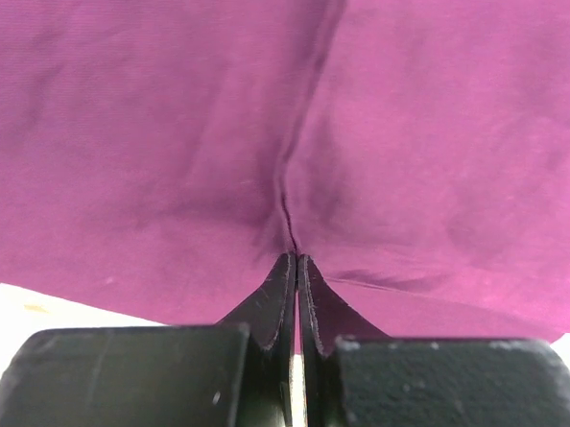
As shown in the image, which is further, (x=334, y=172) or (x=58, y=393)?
(x=334, y=172)

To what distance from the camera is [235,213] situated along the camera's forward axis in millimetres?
158

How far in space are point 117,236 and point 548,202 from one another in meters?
0.184

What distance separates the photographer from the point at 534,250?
0.169m

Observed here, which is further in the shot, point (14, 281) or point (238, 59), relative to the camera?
point (14, 281)

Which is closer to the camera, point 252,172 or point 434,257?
point 252,172

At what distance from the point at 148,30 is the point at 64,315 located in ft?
0.482

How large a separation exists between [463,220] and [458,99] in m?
0.054

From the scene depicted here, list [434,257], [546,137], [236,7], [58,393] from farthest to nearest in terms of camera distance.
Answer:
[434,257], [546,137], [236,7], [58,393]

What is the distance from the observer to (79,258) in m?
0.167

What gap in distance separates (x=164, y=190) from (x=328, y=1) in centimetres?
9.1

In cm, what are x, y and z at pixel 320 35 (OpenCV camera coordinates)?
(1.1, -5.8, 12.2)

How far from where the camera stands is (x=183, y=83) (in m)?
0.132

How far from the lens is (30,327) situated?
0.641 ft

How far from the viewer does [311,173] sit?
148mm

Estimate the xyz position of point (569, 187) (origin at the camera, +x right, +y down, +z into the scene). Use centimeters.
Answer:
(11.9, -1.1, 15.1)

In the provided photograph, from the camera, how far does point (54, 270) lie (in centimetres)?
17.1

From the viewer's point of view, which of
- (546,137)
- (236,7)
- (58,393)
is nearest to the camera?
(58,393)

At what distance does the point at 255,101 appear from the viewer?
0.442ft

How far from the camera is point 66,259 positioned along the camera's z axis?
0.549 feet

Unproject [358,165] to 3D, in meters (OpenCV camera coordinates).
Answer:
(0.029, -0.019, 0.146)

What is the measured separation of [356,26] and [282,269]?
3.21 inches

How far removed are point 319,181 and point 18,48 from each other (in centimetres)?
10.9
